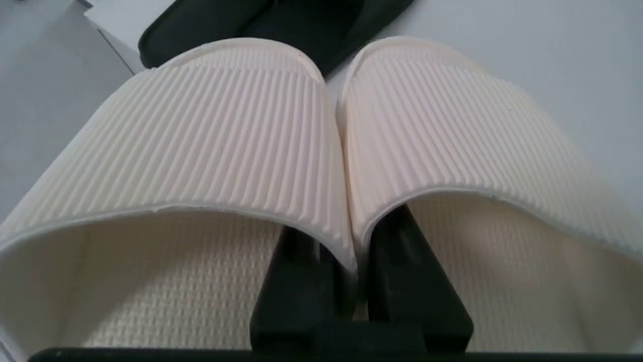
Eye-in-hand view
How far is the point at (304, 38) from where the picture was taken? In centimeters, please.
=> About 33.9 cm.
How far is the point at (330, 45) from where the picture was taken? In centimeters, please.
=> About 33.5 cm.
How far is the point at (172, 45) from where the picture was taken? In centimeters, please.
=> About 31.8 cm.
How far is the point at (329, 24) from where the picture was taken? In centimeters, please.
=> About 34.6 cm.
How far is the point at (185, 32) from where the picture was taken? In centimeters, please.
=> About 32.1 cm.
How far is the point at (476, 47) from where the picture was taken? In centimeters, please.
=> About 32.4 cm.
